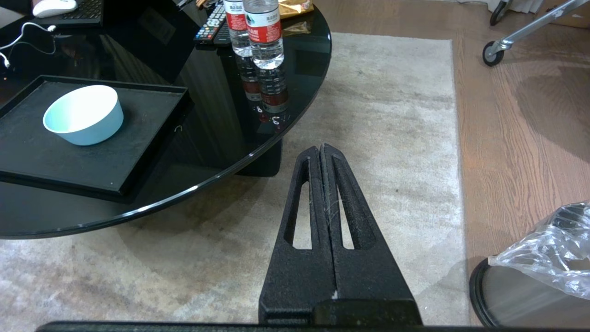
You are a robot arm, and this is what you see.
The actual distance between the spot at (148, 56) and the spot at (563, 117) is close to 54 inches.
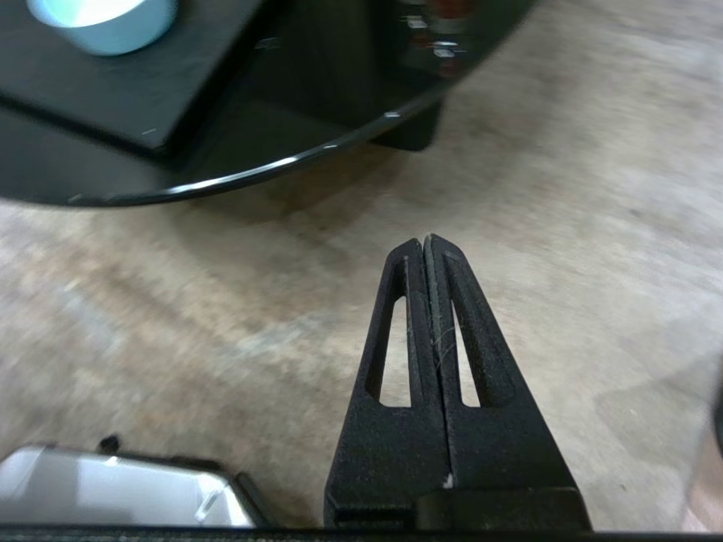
The actual distance between the spot at (544, 369) and the spot at (593, 158) is close to 16 inches.
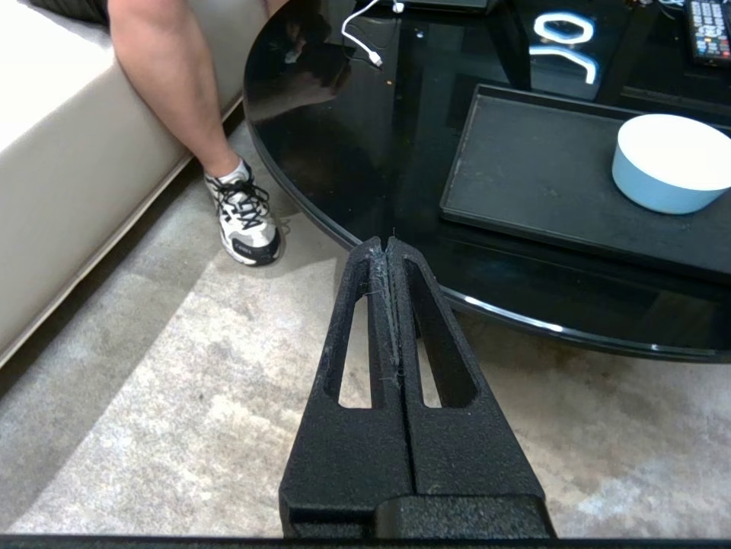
The actual distance between the spot at (697, 206) and the spot at (282, 257) is close to 30 inches.
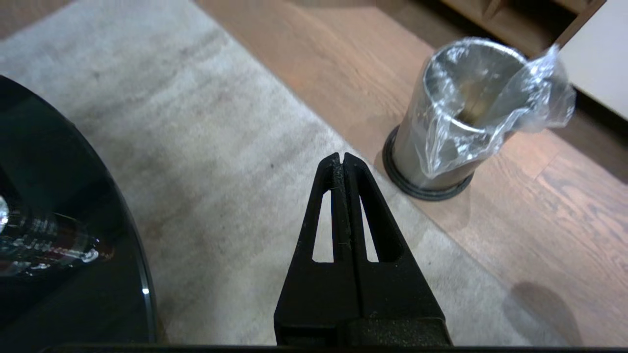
The actual distance between the spot at (300, 183) and the spot at (27, 144) is close to 21 inches.
